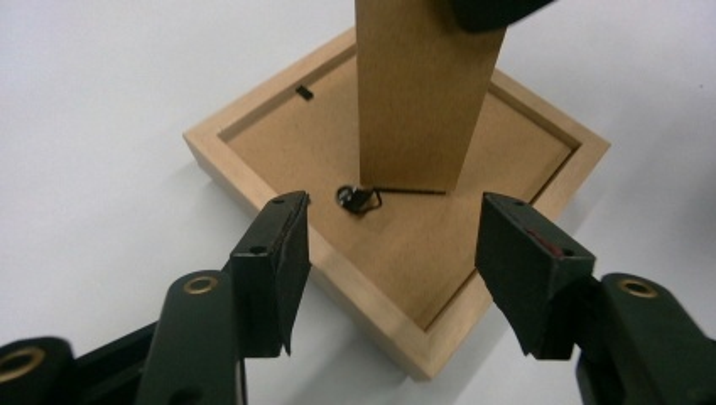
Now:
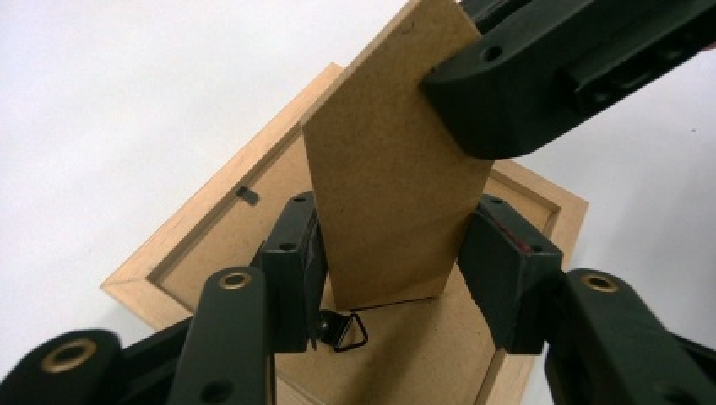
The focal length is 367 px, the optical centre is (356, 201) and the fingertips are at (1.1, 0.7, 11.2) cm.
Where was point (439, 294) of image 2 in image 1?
[451, 191]
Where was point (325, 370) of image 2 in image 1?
[342, 228]
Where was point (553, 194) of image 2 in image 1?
[576, 132]
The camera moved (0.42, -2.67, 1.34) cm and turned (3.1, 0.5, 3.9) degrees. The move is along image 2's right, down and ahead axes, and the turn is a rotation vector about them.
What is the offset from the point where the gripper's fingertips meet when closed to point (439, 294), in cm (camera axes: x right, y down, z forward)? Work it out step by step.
Match in image 1: (451, 191)
Lens distortion: small
With the camera's turn undone = (451, 191) rotated by (-3.1, -0.5, -3.9) degrees = (447, 205)
Shift in y = 205 - 294 = -89 px
Pixels from centre = 205 - 201 = 4 px
Depth = (focal length * move down - pixels from centre * move ahead) / shift = (367 * (-2.67) - 4 * 1.34) / (-89) = (-979.89 - 5.36) / (-89) = -985.25 / (-89) = 11.1 cm
Right of the camera = (x - centre x) * depth / focal length = (439 - 356) * 11.1 / 367 = 2.5 cm
Down from the camera = (y - centre y) * depth / focal length = (294 - 201) * 11.1 / 367 = 2.8 cm
Offset = (right, down, depth) - fingertips = (2.5, 2.8, 11.1) - (1.1, 0.7, 11.2) = (1.4, 2.1, -0.1) cm
If I closed now, would that point be between the fingertips? no
